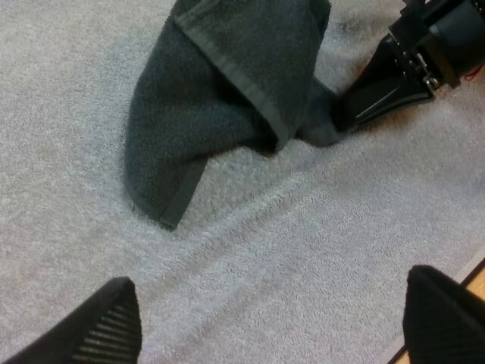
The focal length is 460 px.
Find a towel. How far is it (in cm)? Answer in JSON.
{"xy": [228, 83], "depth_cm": 34.9}
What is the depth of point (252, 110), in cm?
36.4
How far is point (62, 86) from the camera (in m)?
0.38
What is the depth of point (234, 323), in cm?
32.7
